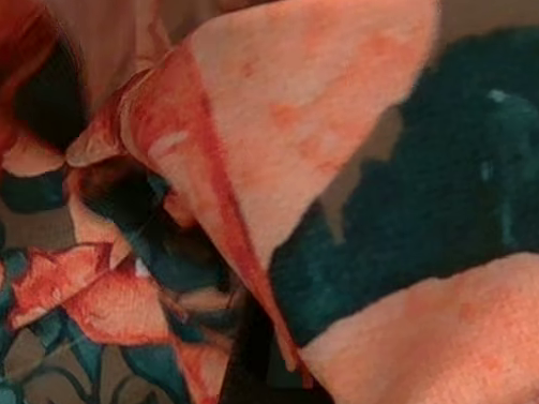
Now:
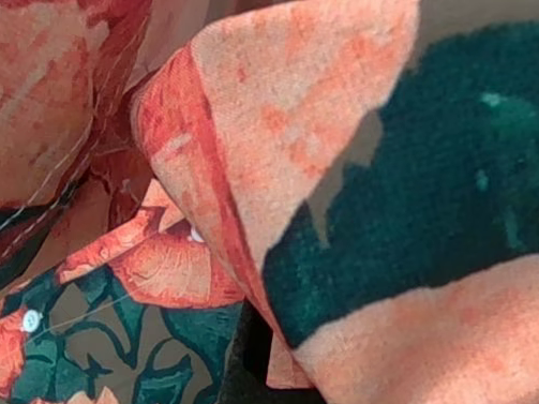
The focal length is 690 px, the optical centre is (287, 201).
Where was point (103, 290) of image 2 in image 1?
[58, 333]
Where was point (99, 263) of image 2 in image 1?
[51, 305]
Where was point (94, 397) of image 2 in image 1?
out of view
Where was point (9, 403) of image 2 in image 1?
out of view
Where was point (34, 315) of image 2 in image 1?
out of view
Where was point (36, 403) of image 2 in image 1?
out of view
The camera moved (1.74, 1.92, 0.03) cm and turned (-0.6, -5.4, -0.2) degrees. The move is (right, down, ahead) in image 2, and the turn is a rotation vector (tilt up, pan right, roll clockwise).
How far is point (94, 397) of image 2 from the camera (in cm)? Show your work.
Match in image 1: out of view, so can't triangulate
Estimated depth ≈ 36.8 cm
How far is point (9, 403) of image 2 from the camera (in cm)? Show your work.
Match in image 1: out of view, so can't triangulate
Estimated depth ≈ 37.3 cm
